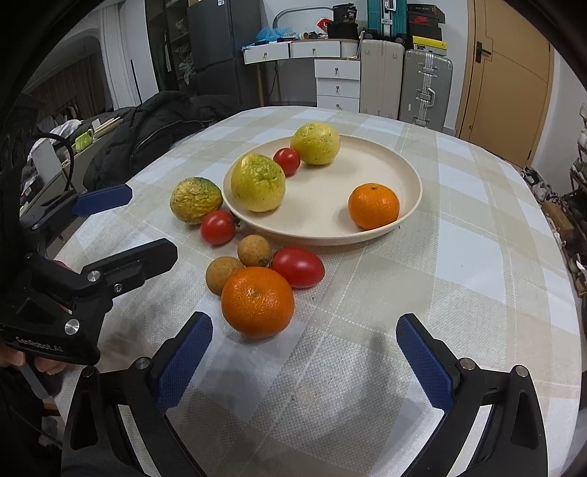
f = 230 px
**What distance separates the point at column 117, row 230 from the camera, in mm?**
227 mm.

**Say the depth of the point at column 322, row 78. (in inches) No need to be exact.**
76 in.

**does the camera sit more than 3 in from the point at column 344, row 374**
Yes.

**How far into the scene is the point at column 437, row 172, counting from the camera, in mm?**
274 mm.

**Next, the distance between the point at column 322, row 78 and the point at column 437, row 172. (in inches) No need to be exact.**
97 in.

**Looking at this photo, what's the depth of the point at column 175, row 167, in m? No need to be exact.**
0.32 m.

